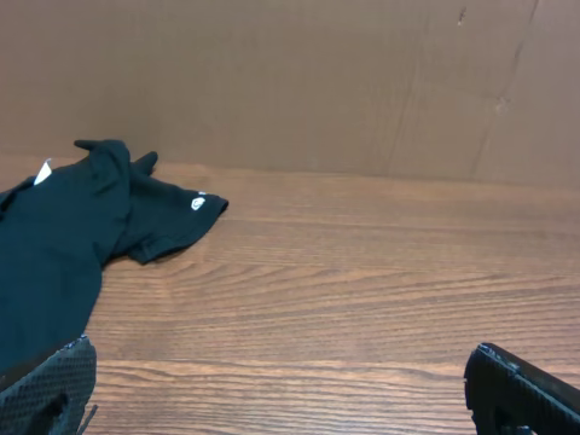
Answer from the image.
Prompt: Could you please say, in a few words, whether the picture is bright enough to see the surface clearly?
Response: Yes, it's adequately lit.

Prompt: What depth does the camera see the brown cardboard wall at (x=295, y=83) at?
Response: Looks like 54.8 cm.

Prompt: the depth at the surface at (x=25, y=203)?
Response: I'd estimate 38.8 cm.

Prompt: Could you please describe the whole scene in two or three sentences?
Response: A wood-grain surface stretches across the view, with a plain brownish wall or panel standing behind it. A dark garment or cloth with small white marks lies on the left side. The dark tips of a gripper show at the lower left and lower right corners.

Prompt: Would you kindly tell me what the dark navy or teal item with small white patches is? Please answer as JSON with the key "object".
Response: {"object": "a piece of dark fabric, possibly a garment"}

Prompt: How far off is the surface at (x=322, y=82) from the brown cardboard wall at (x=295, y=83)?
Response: Just about 3.7 cm.

